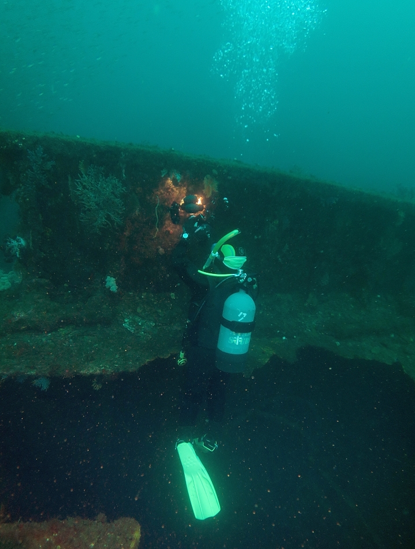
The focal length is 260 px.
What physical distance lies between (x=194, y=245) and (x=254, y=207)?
1537mm

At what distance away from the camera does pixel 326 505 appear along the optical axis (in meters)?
3.42

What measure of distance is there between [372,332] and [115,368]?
19.1ft

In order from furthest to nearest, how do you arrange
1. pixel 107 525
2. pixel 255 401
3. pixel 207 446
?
pixel 255 401 > pixel 207 446 > pixel 107 525

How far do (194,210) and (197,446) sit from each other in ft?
12.3

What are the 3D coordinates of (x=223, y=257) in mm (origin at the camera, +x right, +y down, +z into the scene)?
(262, -271, 4074)

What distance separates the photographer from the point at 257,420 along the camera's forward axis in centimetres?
416

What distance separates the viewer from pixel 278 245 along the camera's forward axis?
19.5 ft

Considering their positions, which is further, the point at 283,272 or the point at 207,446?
the point at 283,272

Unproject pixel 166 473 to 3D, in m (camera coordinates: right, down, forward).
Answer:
(-0.55, 2.65, 3.42)

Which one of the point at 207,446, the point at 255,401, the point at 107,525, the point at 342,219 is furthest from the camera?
the point at 342,219

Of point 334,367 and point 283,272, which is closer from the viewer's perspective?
point 334,367

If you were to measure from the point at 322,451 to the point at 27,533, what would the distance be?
12.8 ft

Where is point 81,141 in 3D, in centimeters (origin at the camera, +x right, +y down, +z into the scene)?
(-227, -239, 462)

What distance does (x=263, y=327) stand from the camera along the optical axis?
5.72 meters

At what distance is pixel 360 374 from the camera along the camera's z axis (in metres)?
5.10

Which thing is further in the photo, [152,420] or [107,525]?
[152,420]

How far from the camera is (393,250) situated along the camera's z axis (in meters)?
6.55

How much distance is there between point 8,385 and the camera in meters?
3.73

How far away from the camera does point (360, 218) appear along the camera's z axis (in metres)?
6.09

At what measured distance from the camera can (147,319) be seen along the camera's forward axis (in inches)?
204

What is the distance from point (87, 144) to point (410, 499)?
24.6ft

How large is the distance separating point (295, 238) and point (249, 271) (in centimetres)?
267
